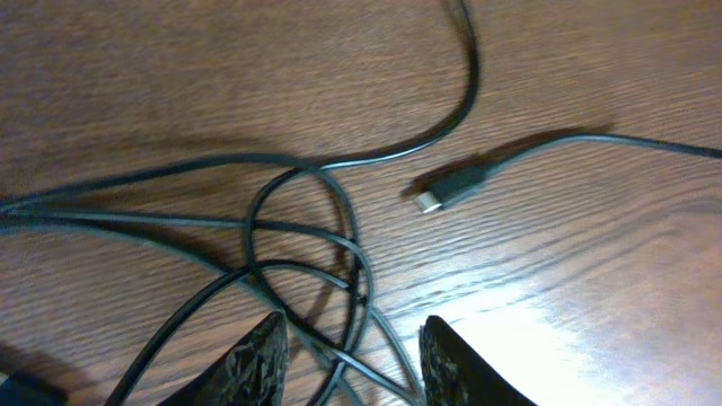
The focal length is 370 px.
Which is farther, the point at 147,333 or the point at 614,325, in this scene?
the point at 614,325

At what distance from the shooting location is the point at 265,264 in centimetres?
13.1

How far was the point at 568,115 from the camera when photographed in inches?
6.87

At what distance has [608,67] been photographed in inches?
7.18

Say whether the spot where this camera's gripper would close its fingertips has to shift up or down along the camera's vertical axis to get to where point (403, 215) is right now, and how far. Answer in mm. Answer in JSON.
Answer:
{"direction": "up", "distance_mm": 29}

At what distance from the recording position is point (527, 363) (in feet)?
0.552

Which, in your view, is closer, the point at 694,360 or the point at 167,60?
the point at 167,60

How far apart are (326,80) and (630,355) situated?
0.204 metres

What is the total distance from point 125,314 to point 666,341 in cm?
25.8

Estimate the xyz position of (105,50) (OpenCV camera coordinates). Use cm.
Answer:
(-8.2, -4.9, 11.6)

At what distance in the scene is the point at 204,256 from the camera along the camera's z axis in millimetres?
125

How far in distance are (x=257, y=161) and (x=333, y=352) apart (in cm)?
7.6

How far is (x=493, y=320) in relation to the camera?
0.532 feet

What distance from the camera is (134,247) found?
0.119 m

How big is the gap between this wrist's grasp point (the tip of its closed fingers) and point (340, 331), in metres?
0.049

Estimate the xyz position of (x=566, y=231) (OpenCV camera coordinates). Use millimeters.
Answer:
(98, 13, 175)

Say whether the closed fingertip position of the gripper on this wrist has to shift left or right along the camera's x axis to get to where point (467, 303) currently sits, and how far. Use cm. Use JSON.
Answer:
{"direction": "right", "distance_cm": 4.7}

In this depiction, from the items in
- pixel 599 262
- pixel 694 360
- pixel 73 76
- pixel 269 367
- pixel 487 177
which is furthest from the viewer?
pixel 694 360

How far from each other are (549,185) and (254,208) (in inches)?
5.26

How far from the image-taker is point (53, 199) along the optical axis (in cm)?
11.2

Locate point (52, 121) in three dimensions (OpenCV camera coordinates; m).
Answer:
(-0.096, -0.026, 0.112)

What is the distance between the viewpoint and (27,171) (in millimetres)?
110

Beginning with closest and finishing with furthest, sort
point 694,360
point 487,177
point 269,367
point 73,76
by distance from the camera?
point 269,367 → point 73,76 → point 487,177 → point 694,360

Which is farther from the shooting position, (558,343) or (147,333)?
(558,343)

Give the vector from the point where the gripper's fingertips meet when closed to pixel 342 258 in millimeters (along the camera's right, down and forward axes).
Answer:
(-7, -13, 46)

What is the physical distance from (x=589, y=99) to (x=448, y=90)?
0.079 metres

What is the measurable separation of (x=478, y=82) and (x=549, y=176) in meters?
0.056
